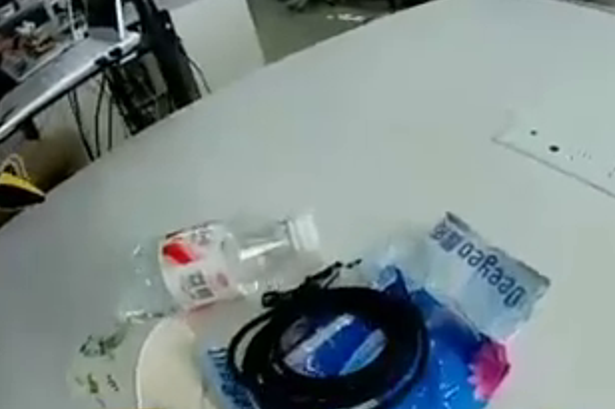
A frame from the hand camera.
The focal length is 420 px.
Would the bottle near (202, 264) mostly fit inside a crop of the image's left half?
Yes.
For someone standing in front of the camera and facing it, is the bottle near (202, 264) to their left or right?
Right.
